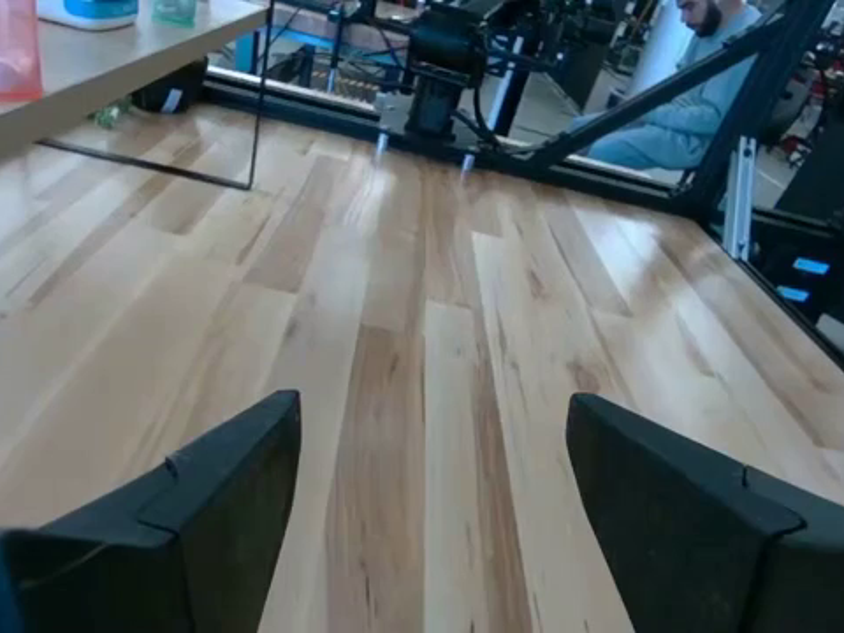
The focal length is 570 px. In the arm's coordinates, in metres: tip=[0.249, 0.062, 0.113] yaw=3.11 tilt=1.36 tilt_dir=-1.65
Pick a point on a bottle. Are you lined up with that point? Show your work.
Bottle: at (6, 78)
Spot straight below the gripper: below the picture
Offset right in the picture ≈ -0.126 m
Offset up in the picture ≈ 0.085 m
Picture right, in the arm's axes = (cos(yaw), sin(yaw)) = (cos(3.11), sin(3.11)) = (-1.000, 0.032)
Picture up, in the arm's axes = (-sin(yaw), cos(yaw)) = (-0.032, -1.000)
Move = offset right × picture right + offset up × picture up = -0.126 × (-1.000, 0.032) + 0.085 × (-0.032, -1.000) = (0.123, -0.089) m
New position = tip + move = (0.249, 0.062) + (0.123, -0.089) = (0.372, -0.027) m
Distance to move = √(0.123² + (-0.089)²) = 0.152 m
Lined up (within 0.02 m)? 0.152 ≥ 0.02, so no
